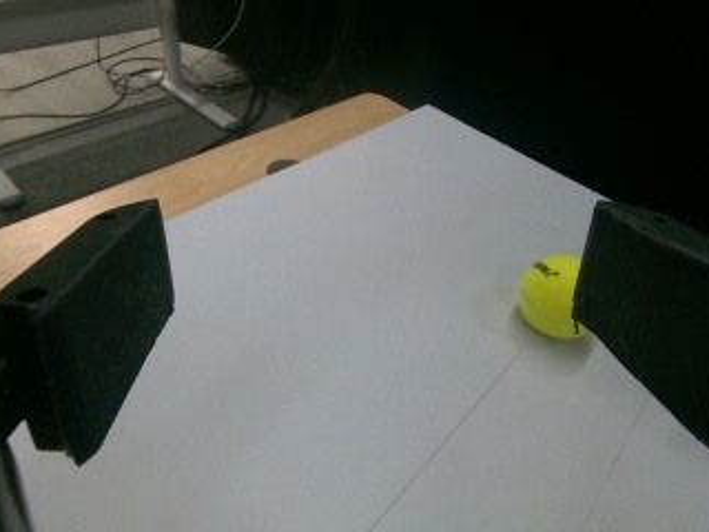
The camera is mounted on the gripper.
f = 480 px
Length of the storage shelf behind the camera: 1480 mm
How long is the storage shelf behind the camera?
The storage shelf behind the camera is 1480 mm long.
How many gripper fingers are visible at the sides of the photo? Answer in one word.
Two
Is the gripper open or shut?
The gripper is open.
Need the closer of the spot at pixel (424, 41) and the spot at pixel (233, 264) to the camera.
spot at pixel (233, 264)
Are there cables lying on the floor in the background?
Yes, there are cables on the floor in the background.
does the spot at pixel (220, 185) sit closer to the lens than the spot at pixel (87, 149) does
Yes or no?
Yes
How far is the ball seen at (552, 295) from me, looking through this camera in cm?
36.8
